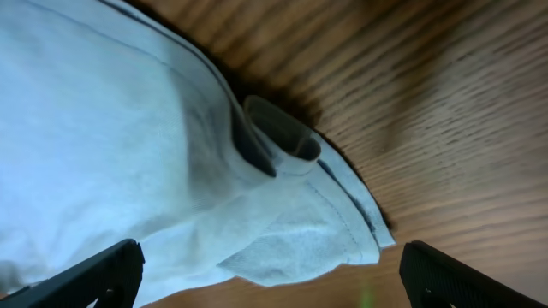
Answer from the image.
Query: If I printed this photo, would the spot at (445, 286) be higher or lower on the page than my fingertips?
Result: Lower.
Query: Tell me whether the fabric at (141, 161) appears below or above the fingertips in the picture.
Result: Above.
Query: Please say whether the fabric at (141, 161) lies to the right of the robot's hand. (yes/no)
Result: No.
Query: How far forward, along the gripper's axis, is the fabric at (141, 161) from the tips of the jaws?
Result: About 1.8 inches.
